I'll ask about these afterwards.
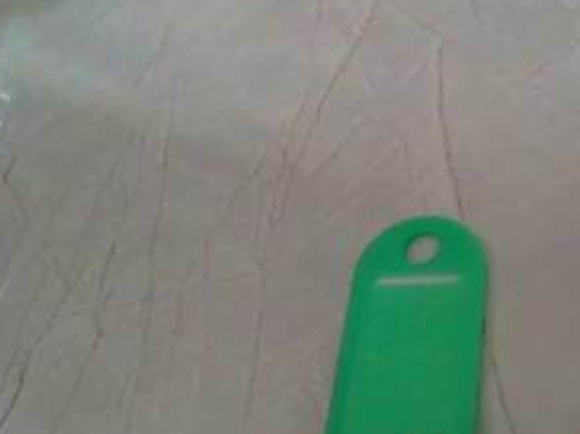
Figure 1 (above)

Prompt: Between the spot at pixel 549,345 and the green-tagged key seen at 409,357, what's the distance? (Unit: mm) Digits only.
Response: 20

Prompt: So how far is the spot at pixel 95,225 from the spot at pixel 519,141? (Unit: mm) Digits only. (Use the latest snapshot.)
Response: 88

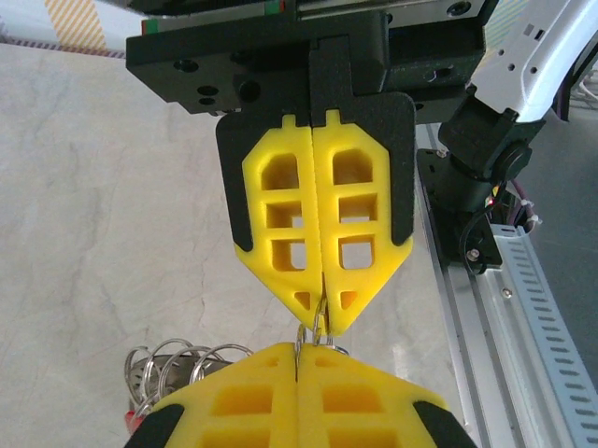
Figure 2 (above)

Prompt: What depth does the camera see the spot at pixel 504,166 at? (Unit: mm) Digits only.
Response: 362

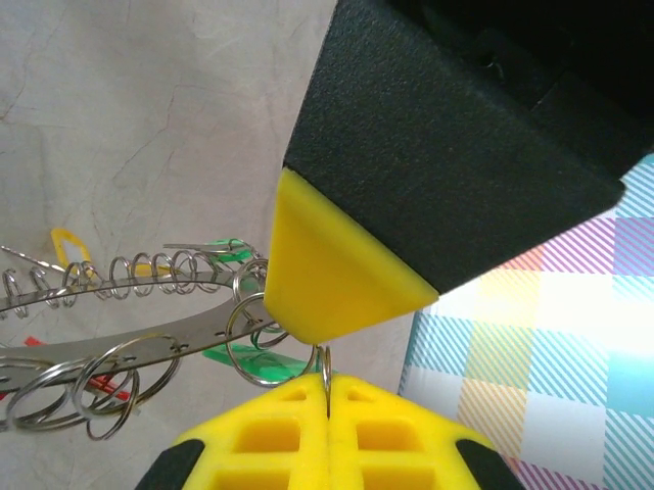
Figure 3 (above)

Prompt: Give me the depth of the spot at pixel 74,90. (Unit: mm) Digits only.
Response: 255

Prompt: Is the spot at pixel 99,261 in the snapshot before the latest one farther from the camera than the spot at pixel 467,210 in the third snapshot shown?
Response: yes

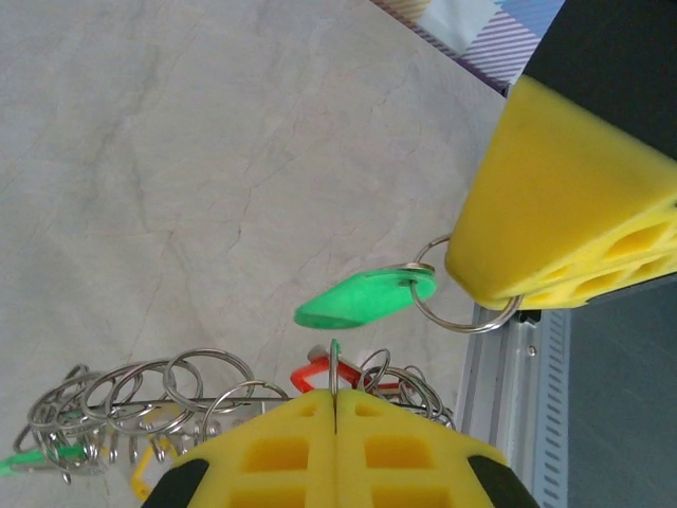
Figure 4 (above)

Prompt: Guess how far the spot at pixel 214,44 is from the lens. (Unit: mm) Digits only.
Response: 428

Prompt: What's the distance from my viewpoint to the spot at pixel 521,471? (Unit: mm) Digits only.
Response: 361

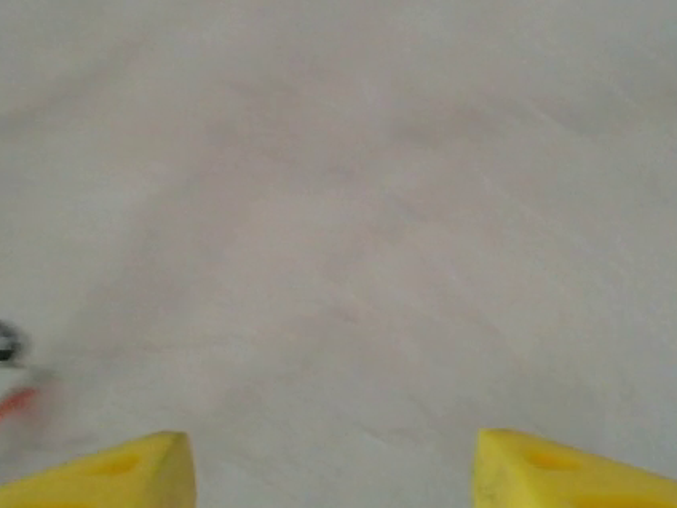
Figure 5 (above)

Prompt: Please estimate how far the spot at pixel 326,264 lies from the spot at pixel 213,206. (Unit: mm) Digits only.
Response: 64

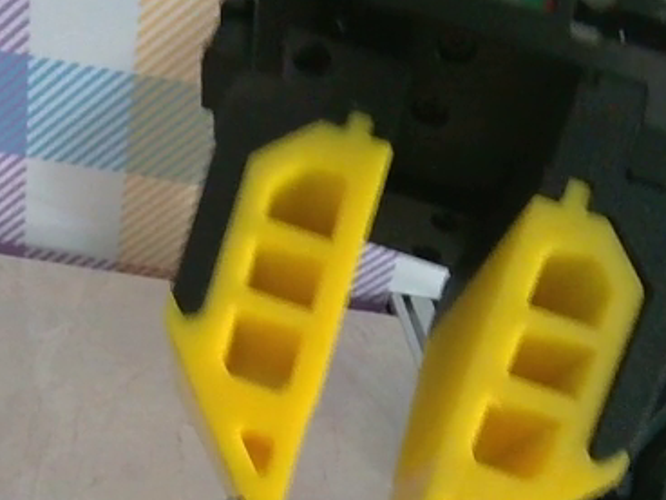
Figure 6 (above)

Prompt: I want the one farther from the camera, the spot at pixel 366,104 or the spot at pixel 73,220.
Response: spot at pixel 73,220

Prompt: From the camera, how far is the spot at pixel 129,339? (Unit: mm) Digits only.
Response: 524

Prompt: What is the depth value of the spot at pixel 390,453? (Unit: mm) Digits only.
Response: 473

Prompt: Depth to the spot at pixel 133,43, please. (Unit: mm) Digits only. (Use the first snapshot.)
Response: 201

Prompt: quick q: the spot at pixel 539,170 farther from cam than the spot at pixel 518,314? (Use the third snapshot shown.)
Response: no

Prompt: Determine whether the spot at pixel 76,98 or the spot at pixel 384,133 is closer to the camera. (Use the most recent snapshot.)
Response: spot at pixel 384,133

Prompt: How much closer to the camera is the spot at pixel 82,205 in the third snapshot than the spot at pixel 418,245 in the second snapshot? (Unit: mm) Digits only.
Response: 163

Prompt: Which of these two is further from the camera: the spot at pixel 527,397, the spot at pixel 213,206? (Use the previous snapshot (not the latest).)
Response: spot at pixel 213,206

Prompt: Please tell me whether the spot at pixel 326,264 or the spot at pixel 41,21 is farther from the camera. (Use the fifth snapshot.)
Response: spot at pixel 41,21

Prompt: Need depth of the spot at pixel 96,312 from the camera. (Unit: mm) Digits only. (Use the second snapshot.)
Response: 335

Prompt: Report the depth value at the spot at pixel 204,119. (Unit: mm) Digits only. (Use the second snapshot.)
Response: 543

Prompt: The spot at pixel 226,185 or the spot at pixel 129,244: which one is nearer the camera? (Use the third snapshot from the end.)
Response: spot at pixel 129,244

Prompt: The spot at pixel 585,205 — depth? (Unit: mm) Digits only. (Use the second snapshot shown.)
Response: 489

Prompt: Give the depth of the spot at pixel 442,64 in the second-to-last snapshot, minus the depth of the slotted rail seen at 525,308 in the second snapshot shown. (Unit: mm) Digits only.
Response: -109

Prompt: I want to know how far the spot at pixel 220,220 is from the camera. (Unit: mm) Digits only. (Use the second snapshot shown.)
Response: 419

